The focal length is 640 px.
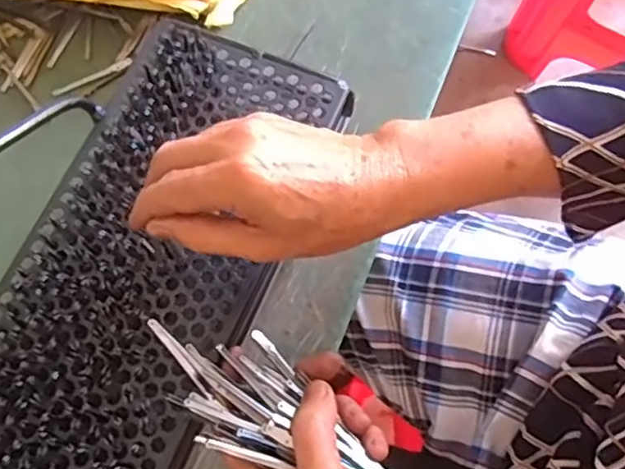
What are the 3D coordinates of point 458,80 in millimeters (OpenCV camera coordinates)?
(270, -286, 1204)

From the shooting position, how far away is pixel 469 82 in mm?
1215

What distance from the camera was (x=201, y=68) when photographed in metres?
0.421

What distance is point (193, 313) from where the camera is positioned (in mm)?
366

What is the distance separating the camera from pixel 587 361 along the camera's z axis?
39.1 cm

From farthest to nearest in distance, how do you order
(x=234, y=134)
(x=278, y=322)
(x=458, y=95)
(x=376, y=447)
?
1. (x=458, y=95)
2. (x=278, y=322)
3. (x=376, y=447)
4. (x=234, y=134)

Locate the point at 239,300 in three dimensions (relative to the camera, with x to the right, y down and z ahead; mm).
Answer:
(-43, 38, 370)

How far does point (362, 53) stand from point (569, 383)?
0.931ft

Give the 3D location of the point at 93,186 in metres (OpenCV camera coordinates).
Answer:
(-0.134, -0.030, 0.382)

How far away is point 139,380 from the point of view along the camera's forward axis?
0.352 metres

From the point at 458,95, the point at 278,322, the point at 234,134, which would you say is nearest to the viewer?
the point at 234,134

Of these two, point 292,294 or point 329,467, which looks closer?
point 329,467

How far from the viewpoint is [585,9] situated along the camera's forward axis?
109.8 cm

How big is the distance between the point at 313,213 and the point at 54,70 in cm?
32.9

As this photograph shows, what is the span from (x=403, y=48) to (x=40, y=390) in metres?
0.364

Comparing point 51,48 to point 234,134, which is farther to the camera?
point 51,48

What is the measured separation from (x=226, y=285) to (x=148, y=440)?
3.74 inches

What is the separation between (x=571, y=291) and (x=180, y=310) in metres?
0.267

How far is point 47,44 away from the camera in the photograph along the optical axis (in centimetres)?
51.9

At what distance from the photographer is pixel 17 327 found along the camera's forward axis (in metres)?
0.354

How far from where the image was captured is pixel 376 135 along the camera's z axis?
0.317 meters

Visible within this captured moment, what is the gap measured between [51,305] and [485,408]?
0.992 ft

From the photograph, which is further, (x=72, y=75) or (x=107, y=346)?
(x=72, y=75)
